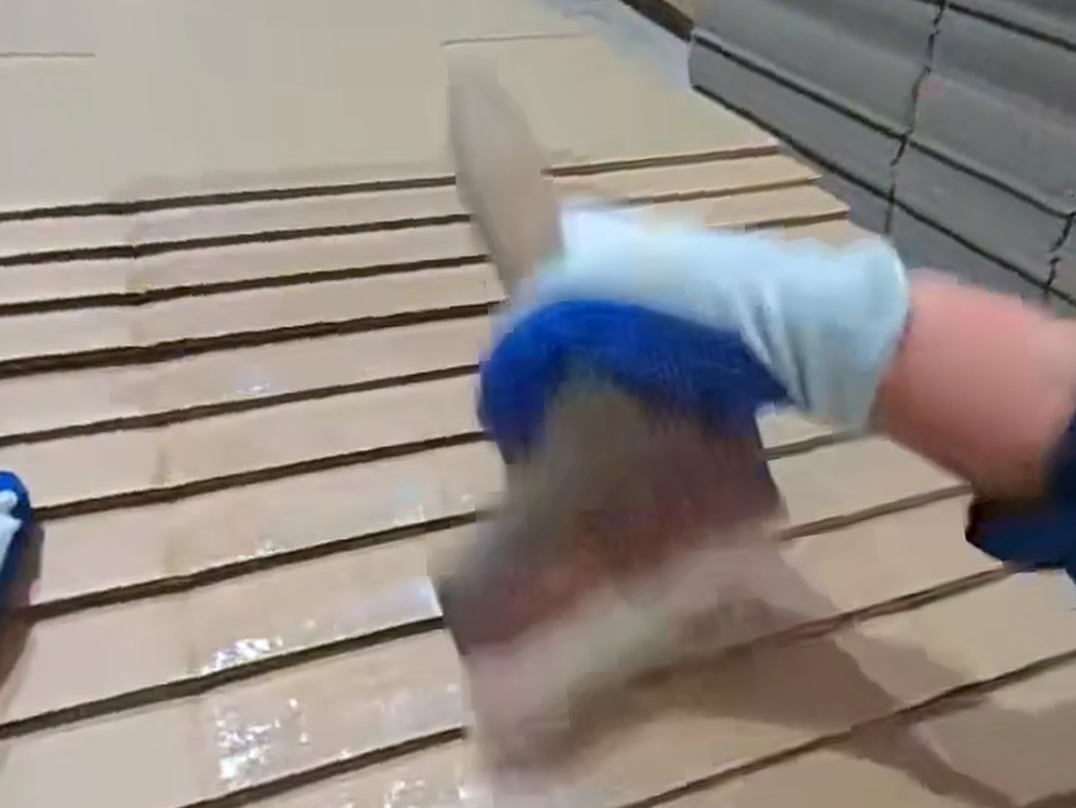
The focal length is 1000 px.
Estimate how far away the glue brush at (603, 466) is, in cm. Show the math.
Edge pixels: (507, 91), (498, 774)
Actual span across the line of sight ≈ 22.5 cm
Apparent span = sqrt((507 - 498)^2 + (774 - 91)^2) = 683 px
Depth = focal length * actual span / apparent span = 1000 * 22.5 / 683 = 32.9 cm
